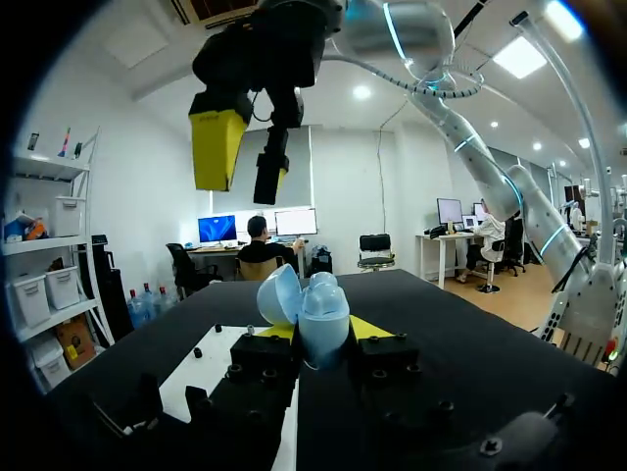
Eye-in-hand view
Prompt: Find the real distance, not the image one, between pixel 172,261 and pixel 177,165. Use m.
Response: 1.35m

Prompt: Estimate how far from the lens pixel 174,255 is. Use m.
Response: 1.81m

Prompt: How far away does pixel 263,140 sit from the point where this was shot, in m?
Response: 2.81m

Prompt: Which one is farther, camera-wise: pixel 262,218 or pixel 177,165?
Response: Pixel 177,165

Prompt: From the camera's viewpoint, is pixel 464,310 closer in than pixel 169,190? Reply YES or NO.
Response: YES

Prompt: Pixel 172,261 is how far from the camera, in m?
Response: 2.18m

Prompt: What distance separates pixel 262,218 from pixel 464,310, in m?
Response: 1.64m

